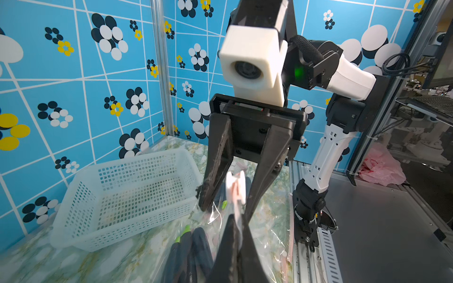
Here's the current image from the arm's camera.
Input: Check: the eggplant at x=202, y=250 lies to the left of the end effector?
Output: yes
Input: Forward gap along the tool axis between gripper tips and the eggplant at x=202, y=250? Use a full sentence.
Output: The forward offset of the eggplant at x=202, y=250 from the gripper's fingertips along the tool axis is 18.5 cm.
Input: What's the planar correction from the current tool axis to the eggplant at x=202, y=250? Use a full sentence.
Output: Move the gripper 8.6 cm to the left and 36.8 cm down.
